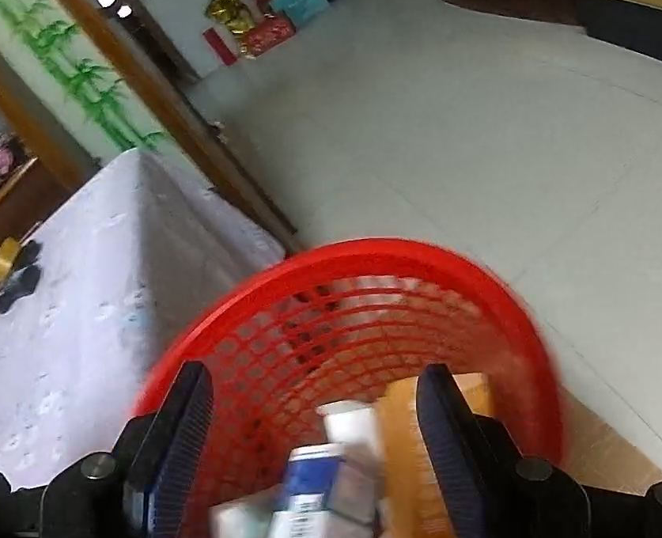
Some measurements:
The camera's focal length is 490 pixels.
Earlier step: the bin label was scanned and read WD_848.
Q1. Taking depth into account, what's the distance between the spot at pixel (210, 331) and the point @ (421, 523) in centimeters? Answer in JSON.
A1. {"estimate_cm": 14.6}

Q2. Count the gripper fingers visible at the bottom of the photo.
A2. There are two gripper fingers.

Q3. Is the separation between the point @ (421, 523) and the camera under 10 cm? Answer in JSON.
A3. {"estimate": false}

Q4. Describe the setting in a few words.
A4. Indoor room with a pale tiled floor

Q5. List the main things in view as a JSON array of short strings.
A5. ["basket", "small cartons", "gripper fingers", "table with a cloth", "tiled floor", "bamboo picture"]

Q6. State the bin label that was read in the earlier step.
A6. The bin label was WD_848.

